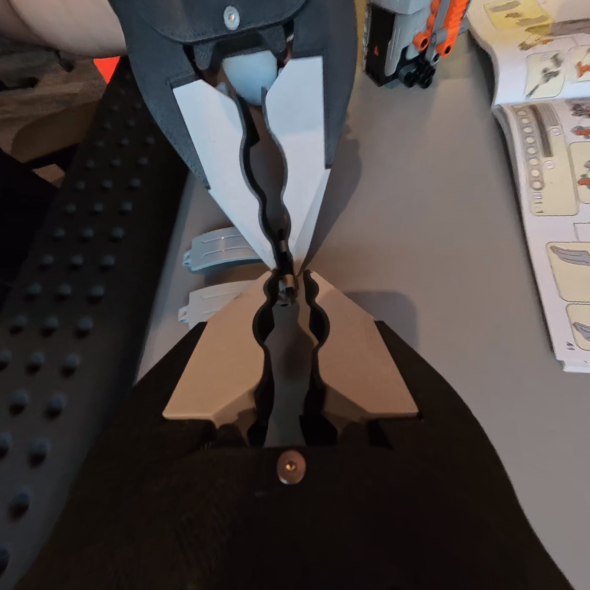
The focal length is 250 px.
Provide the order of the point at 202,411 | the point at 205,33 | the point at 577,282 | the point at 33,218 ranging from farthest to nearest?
1. the point at 33,218
2. the point at 577,282
3. the point at 205,33
4. the point at 202,411

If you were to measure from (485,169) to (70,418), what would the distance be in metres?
0.29

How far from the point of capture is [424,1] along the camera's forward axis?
6.14 inches

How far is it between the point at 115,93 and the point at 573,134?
356 millimetres

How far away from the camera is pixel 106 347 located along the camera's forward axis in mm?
145

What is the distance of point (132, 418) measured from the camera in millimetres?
63

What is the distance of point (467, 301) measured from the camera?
0.14 m

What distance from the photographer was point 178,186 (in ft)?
0.64

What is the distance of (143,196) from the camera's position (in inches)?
7.04

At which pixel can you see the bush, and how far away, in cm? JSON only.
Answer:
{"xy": [286, 285], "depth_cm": 14.7}

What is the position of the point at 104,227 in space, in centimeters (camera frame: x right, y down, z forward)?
(-13.3, -4.7, 17.3)

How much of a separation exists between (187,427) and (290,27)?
0.476 feet

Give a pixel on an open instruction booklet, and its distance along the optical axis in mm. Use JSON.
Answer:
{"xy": [549, 223], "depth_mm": 147}

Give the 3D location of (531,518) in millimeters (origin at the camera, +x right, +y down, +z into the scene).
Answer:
(103, 97, 108)

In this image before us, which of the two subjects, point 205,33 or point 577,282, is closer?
point 205,33

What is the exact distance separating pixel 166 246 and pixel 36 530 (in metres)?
0.16

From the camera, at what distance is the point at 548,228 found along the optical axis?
147 millimetres

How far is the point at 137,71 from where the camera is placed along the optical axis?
0.10 m
